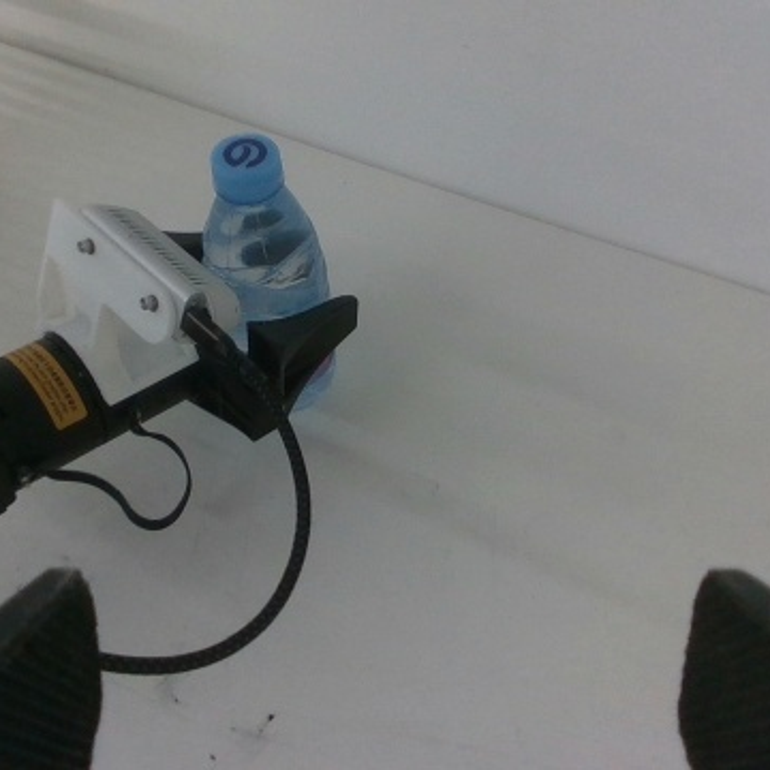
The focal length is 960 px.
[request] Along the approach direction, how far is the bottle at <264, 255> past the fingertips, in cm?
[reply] About 33.8 centimetres along the axis.
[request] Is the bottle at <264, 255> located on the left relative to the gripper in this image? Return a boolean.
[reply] true
